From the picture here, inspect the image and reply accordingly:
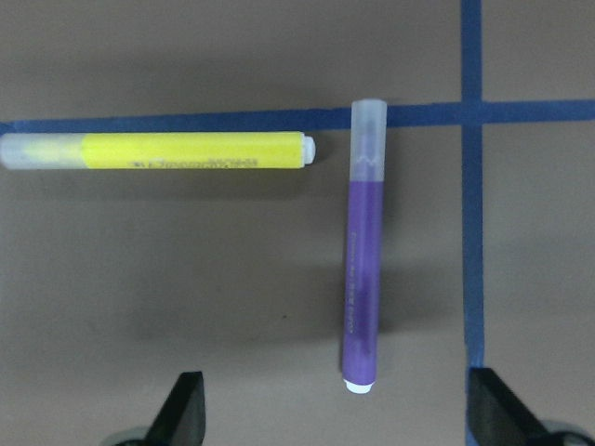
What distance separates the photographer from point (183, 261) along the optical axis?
197mm

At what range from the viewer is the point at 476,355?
0.668 feet

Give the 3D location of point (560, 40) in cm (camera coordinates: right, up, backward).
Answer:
(11.6, 8.2, -19.2)

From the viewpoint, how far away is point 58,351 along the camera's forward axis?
0.654ft

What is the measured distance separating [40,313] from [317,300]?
0.128 m

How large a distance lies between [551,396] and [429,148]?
0.134 metres

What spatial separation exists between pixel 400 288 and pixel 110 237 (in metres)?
0.135

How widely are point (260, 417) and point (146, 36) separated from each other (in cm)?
18.2

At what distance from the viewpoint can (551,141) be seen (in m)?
0.196

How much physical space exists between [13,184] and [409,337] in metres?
0.193

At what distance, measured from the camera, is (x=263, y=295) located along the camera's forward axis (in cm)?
20.0

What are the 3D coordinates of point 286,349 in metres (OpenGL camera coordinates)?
(-0.007, -0.060, -0.203)

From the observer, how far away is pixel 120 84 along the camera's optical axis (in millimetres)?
189

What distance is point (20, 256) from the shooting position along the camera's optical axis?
0.194 m

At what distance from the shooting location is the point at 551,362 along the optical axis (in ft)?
0.673

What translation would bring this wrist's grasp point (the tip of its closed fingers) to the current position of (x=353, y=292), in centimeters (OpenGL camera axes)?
(1.1, 2.7, -3.2)

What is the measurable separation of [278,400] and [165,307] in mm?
69

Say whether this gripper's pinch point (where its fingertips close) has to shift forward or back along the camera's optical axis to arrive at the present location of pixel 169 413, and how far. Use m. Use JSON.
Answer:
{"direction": "back", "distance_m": 0.043}

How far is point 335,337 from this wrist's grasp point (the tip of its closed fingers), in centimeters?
4.3

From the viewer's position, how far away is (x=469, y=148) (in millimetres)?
195

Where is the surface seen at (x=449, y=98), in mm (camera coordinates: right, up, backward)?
(66, 55, -193)

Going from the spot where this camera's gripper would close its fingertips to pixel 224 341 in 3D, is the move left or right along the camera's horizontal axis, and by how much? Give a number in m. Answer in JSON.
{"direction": "left", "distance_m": 0.048}
